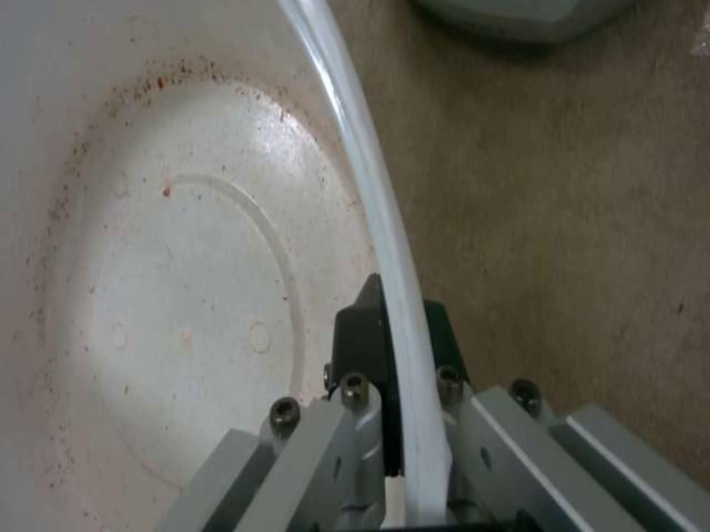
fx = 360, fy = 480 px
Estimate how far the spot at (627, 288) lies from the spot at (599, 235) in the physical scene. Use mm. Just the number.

80

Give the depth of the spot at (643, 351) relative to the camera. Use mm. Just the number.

602

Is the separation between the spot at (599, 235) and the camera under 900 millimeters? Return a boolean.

True

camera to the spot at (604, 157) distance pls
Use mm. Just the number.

611

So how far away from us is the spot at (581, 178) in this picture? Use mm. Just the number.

627

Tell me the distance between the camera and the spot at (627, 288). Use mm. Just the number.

609

